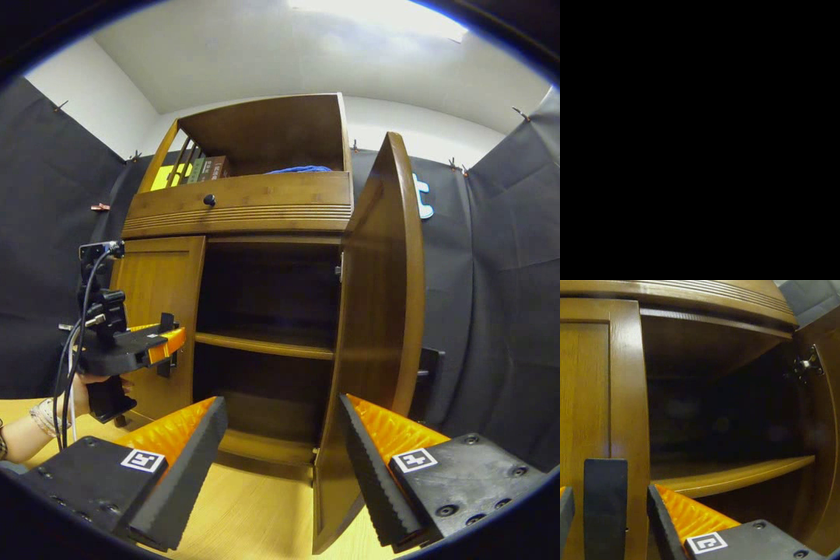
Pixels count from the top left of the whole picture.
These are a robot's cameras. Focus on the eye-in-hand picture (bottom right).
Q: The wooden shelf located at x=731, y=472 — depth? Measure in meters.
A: around 0.328 meters
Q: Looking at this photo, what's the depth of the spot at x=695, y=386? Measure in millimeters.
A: around 603 millimeters
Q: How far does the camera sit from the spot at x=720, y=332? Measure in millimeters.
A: around 287 millimeters
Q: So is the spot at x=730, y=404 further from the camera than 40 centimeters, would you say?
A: yes
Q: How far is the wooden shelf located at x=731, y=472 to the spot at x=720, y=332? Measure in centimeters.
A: around 23.1 centimeters
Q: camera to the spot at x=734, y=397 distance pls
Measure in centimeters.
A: around 53.9 centimeters
